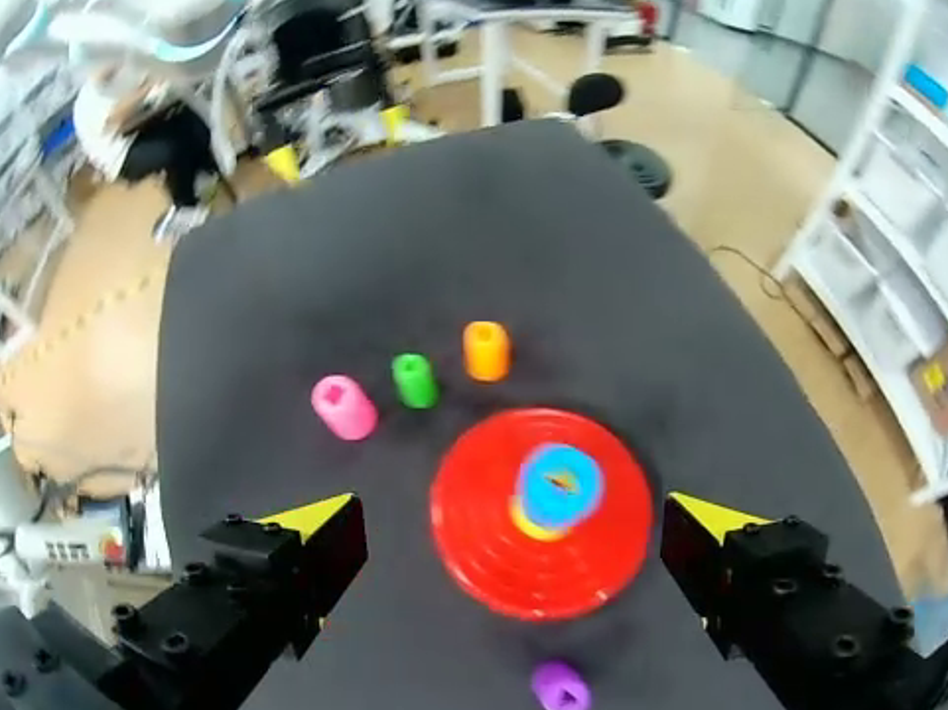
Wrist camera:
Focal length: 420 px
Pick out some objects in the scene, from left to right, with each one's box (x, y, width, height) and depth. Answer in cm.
- pink cylinder: [311, 375, 67, 65], 29.7 cm
- green cylinder: [392, 353, 46, 55], 31.5 cm
- red plate: [430, 408, 224, 213], 27.0 cm
- orange cylinder: [463, 321, 47, 62], 33.3 cm
- blue ring: [516, 444, 87, 88], 21.7 cm
- black office chair: [566, 73, 106, 126], 108.2 cm

